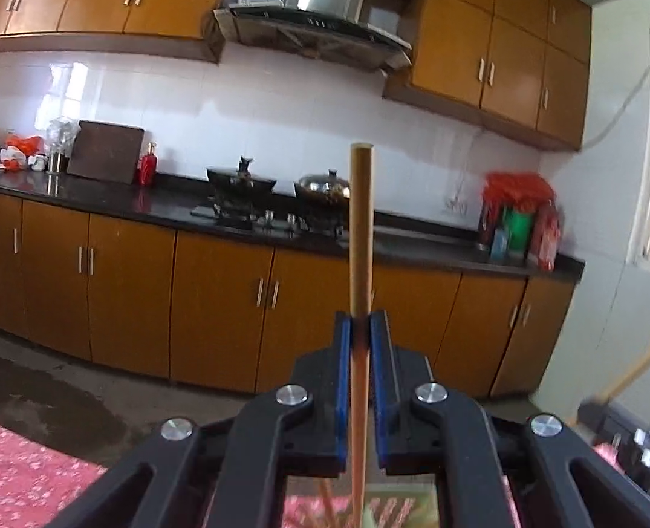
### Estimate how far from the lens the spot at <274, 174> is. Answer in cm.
approximately 184.7 cm

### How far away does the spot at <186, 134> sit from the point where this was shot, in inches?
approximately 68.0 in

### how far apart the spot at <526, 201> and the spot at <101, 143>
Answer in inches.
approximately 90.9 in

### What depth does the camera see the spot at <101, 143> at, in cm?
approximately 160.4 cm

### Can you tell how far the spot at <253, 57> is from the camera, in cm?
approximately 167.4 cm

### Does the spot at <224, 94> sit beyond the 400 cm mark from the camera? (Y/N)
N

